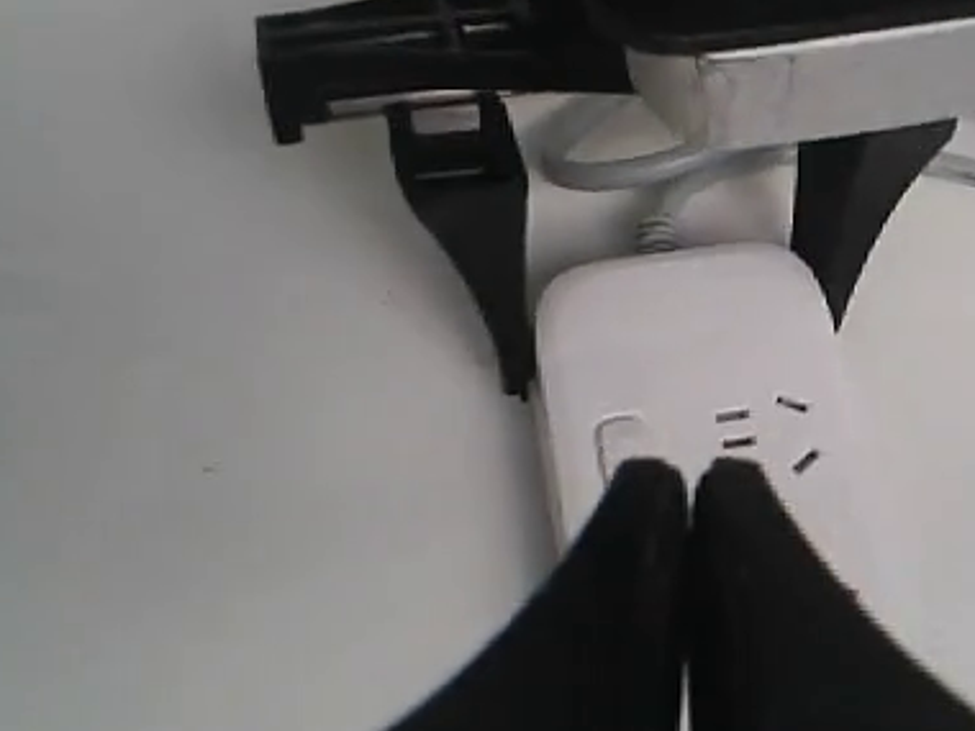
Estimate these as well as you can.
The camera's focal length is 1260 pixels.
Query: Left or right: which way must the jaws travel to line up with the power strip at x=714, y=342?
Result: Right.
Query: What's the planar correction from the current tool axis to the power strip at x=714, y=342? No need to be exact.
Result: Right: 0.01 m, down: 0.05 m.
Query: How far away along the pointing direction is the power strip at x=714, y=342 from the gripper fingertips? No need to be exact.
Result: 0.18 m.
